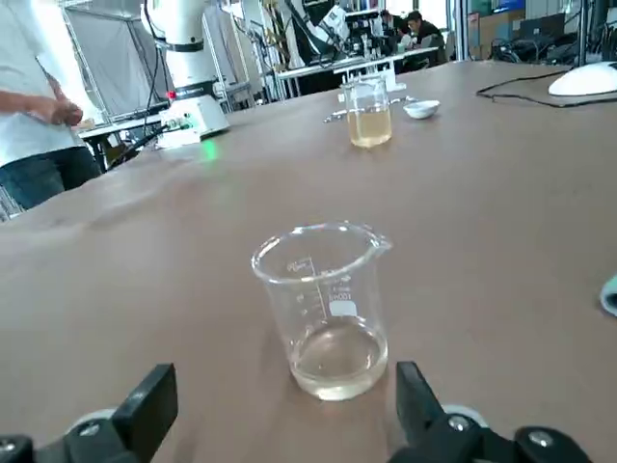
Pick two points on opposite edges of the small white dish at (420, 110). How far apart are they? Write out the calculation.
Real size ≈ 5.9 cm
Opposite edges: (405, 109), (437, 109)
Size in the image = 437 − 405 = 32 px
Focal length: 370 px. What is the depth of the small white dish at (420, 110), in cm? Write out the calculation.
Depth = focal length × real size / size in the image = 370 × 5.9 / 32 = 68.2 cm
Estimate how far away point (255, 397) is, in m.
0.192
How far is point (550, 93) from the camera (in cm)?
68.4
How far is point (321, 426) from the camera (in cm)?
16.9
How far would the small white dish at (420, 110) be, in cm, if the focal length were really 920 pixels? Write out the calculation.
Depth = focal length × real size / size in the image = 920 × 5.9 / 32 = 169.6 cm
